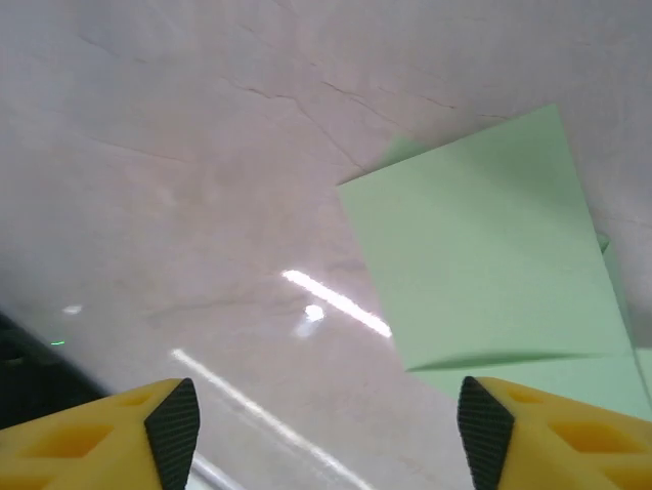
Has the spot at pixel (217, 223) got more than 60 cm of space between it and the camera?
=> Nope.
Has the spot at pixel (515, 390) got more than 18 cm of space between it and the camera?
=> Nope.
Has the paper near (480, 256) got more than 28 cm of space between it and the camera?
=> Nope.
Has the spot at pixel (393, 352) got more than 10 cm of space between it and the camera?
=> Yep.
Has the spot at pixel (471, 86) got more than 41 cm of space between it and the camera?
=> Nope.
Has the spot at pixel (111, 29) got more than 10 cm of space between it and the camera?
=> Yep.
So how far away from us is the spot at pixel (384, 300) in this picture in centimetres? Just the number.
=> 20.2
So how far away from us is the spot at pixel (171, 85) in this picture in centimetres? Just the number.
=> 21.5
